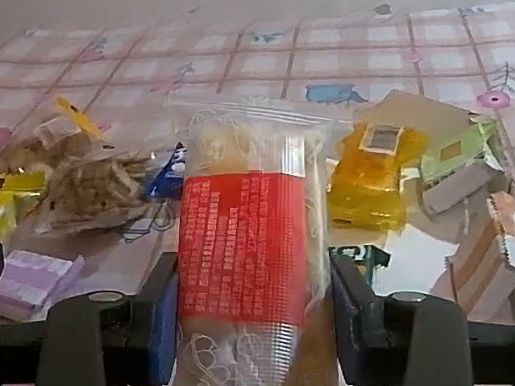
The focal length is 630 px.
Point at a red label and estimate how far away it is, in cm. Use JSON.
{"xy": [242, 223], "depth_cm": 13.5}
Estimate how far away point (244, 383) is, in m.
0.114
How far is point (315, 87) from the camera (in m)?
0.597
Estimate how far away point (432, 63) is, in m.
0.615
